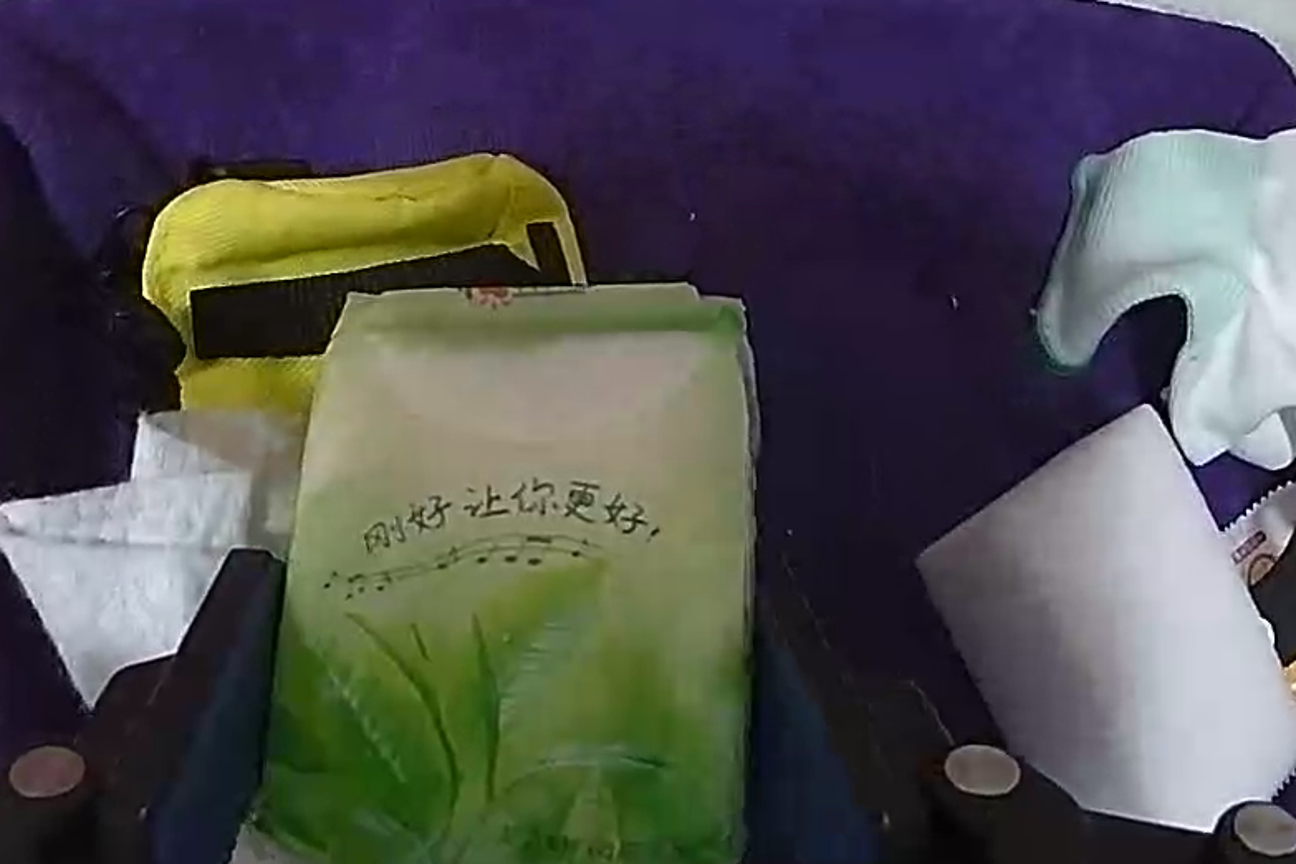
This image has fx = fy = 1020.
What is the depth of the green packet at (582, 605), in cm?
11.1
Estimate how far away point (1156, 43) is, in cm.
22.2
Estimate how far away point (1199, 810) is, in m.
0.130
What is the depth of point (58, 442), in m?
0.138
